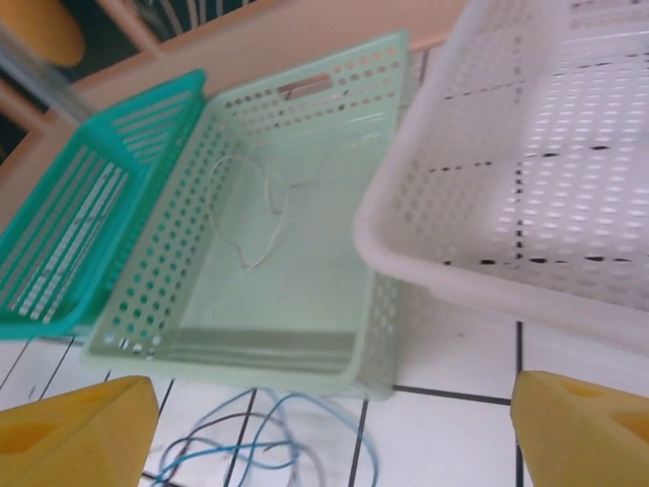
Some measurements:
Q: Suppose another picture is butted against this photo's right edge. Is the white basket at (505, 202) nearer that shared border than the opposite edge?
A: yes
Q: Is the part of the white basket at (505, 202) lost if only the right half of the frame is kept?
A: no
